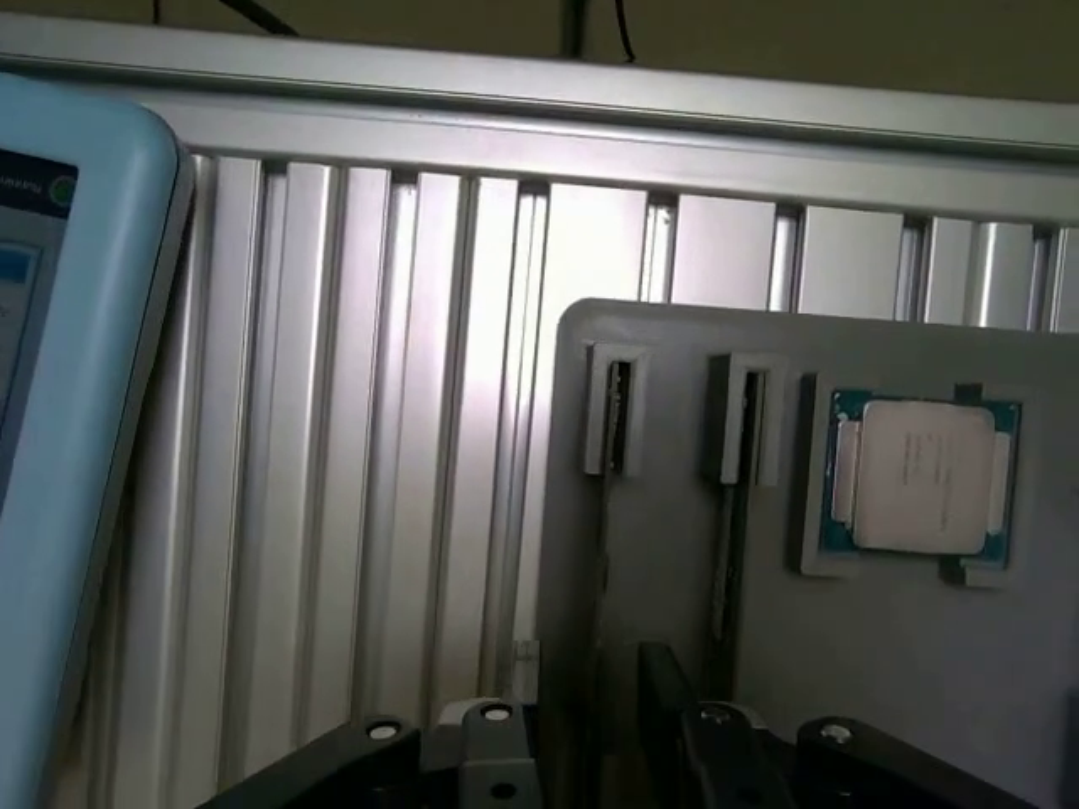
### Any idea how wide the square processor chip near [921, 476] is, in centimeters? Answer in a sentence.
For the square processor chip near [921, 476], the width is 5.0 cm.

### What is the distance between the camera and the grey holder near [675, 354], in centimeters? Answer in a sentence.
Along the camera's viewing axis, the grey holder near [675, 354] is 19.4 cm out.

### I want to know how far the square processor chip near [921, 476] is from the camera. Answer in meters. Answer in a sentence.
In camera coordinates, the square processor chip near [921, 476] has a depth of 0.182 m.

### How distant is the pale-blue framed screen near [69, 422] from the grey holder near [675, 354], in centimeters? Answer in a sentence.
Taking depth into account, the grey holder near [675, 354] and the pale-blue framed screen near [69, 422] are 16.3 cm apart.

